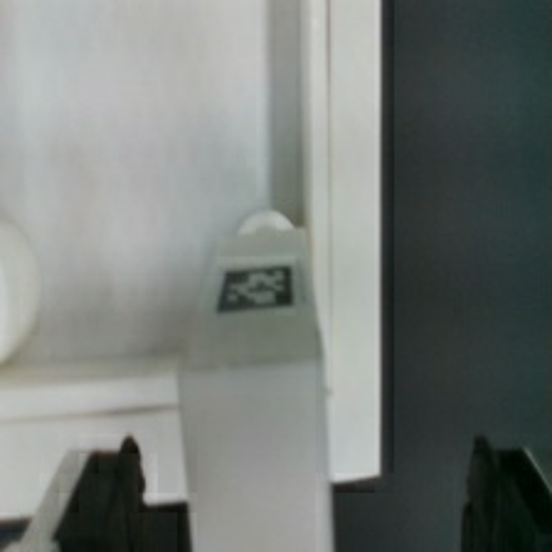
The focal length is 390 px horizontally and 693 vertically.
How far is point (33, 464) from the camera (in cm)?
14.9
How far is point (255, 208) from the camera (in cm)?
18.0
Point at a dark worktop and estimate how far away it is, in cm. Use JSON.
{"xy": [469, 198], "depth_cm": 19.3}
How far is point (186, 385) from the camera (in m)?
0.081
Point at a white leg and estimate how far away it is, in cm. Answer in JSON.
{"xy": [257, 370], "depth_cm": 8.2}
